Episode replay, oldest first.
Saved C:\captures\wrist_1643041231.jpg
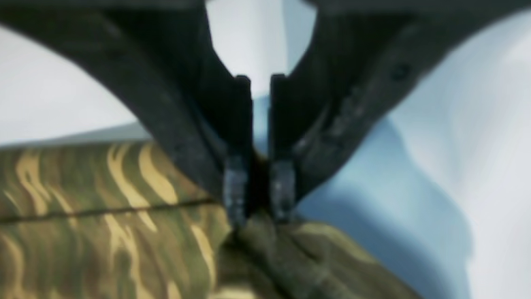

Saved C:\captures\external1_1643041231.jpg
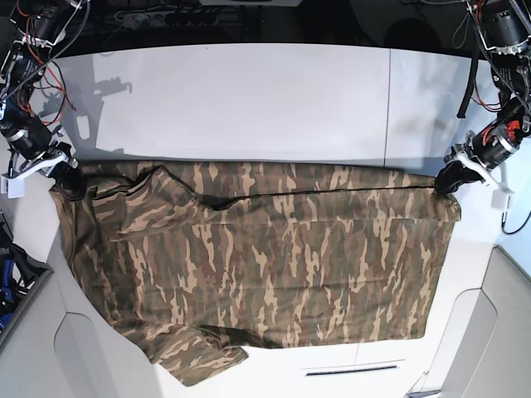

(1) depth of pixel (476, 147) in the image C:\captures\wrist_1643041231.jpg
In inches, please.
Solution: 4.8 inches
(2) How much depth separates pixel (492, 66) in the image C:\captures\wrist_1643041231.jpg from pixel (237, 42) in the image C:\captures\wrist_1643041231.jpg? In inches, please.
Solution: 1.4 inches
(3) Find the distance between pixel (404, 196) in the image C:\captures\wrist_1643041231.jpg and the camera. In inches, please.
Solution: 5.2 inches
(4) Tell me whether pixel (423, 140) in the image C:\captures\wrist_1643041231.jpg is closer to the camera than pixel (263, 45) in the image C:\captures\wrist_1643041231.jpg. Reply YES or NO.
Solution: YES
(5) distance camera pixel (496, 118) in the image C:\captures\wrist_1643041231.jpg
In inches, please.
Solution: 4.7 inches
